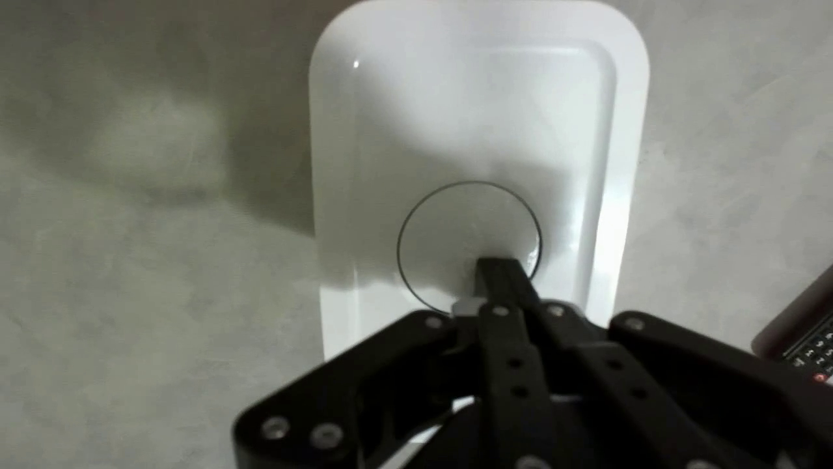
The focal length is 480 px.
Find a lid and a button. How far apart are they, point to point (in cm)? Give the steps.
Lid: at (466, 137), depth ~ 16.7 cm
Button: at (453, 235), depth ~ 17.7 cm
Offset in the image plane ~ 3.4 cm
Depth offset = 17.7 - 16.7 = 1.0 cm
Total distance = sqrt(offset in the image plane**2 + depth offset**2) = sqrt(3.4**2 + 1.0**2) = 3.5 cm
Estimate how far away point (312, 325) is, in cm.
35.5
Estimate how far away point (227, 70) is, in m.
0.291
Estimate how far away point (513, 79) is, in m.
0.159
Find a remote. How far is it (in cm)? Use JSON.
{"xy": [807, 335], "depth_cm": 34.6}
